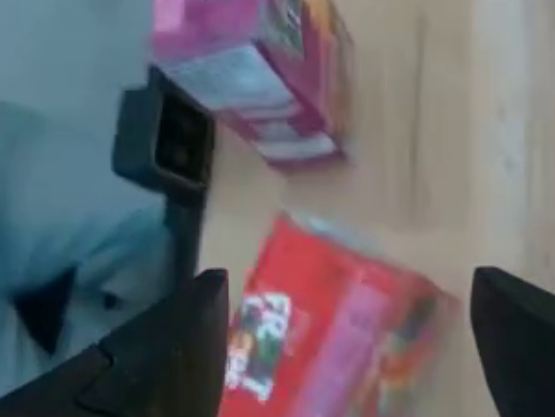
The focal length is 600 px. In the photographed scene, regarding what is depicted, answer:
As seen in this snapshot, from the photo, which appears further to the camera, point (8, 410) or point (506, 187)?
point (506, 187)

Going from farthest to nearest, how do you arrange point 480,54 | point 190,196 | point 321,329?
1. point 190,196
2. point 480,54
3. point 321,329

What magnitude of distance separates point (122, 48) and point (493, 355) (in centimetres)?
145.3

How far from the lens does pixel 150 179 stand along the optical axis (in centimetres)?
29.4

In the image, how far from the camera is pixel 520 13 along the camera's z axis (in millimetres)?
278

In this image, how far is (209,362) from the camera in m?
0.090

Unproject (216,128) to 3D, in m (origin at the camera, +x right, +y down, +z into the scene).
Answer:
(-0.033, -0.044, 0.330)

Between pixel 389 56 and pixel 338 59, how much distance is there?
4.1 centimetres

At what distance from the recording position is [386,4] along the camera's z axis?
12.09 inches

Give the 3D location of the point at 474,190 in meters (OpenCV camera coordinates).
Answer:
(0.090, -0.008, 0.271)

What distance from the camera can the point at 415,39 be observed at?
297 mm

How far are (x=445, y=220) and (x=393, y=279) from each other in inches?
4.80

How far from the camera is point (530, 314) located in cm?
8.4

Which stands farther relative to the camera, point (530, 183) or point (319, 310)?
point (530, 183)

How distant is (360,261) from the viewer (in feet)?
0.540

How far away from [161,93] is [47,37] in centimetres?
141.6

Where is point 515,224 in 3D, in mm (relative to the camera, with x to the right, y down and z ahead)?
(105, 7, 261)

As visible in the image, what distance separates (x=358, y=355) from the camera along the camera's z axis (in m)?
0.159

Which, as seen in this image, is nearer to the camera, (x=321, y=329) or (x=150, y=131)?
(x=321, y=329)

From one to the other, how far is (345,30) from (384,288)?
0.184 metres

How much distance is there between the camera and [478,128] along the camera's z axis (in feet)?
0.905

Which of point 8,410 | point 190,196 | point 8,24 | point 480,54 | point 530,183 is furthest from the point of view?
point 8,24

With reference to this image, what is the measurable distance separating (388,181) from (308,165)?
0.129ft
